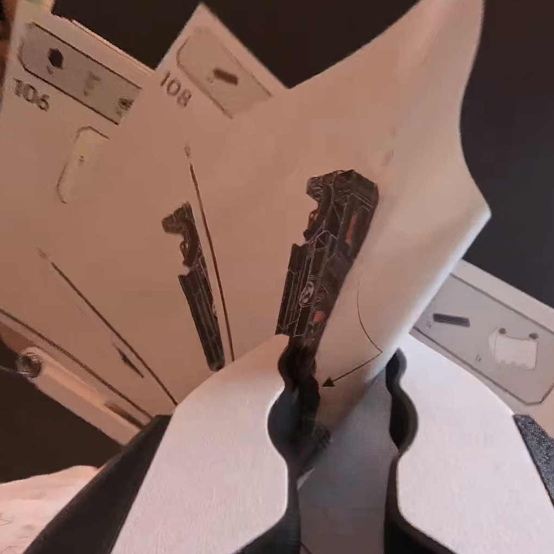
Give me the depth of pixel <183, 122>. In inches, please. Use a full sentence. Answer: The z-distance from the camera to pixel <183, 122> is 7.6 in.
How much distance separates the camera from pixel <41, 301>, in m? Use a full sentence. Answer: Pixel <41, 301> sits 0.213 m from the camera.
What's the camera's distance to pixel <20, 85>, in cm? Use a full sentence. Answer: The estimated depth of pixel <20, 85> from the camera is 21.9 cm.
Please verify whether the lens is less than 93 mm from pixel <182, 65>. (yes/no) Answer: no
